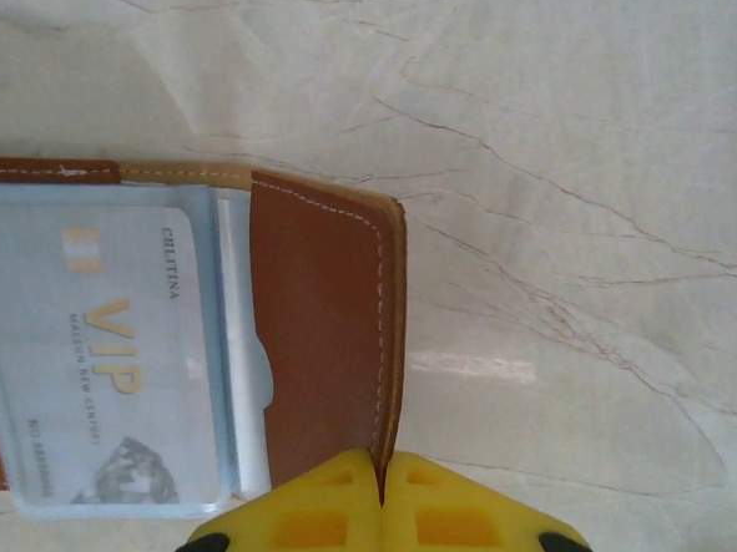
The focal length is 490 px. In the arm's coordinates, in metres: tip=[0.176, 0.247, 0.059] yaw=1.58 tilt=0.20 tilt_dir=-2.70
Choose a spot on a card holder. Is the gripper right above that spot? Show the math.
Card holder: pixel (327, 243)
Where the gripper would land: (393, 379)
Offset right in the picture ~ -0.015 m
Offset up in the picture ~ 0.039 m
Picture right, in the arm's axes = (cos(yaw), sin(yaw)) = (cos(1.58), sin(1.58)) = (-0.009, 1.000)
Picture up, in the arm's axes = (-sin(yaw), cos(yaw)) = (-1.000, -0.009)
Move = offset right * picture right + offset up * picture up = -0.015 * (-0.009, 1.000) + 0.039 * (-1.000, -0.009) = (-0.039, -0.015) m
Target = tip + move = (0.176, 0.247) + (-0.039, -0.015) = (0.137, 0.232) m
Distance to move = sqrt((-0.039)**2 + (-0.015)**2) = 0.042 m
Lined up (within 0.02 m)? 0.042 >= 0.02, so no
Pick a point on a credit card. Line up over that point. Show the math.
Credit card: pixel (95, 329)
Where the gripper would land: (393, 379)
Offset right in the picture ~ -0.079 m
Offset up in the picture ~ 0.016 m
Picture right, in the arm's axes = (cos(yaw), sin(yaw)) = (cos(1.58), sin(1.58)) = (-0.009, 1.000)
Picture up, in the arm's axes = (-sin(yaw), cos(yaw)) = (-1.000, -0.009)
Move = offset right * picture right + offset up * picture up = -0.079 * (-0.009, 1.000) + 0.016 * (-1.000, -0.009) = (-0.015, -0.079) m
Target = tip + move = (0.176, 0.247) + (-0.015, -0.079) = (0.161, 0.168) m
Distance to move = sqrt((-0.015)**2 + (-0.079)**2) = 0.080 m
Lined up before moving (within 0.02 m)? 0.080 >= 0.02, so no
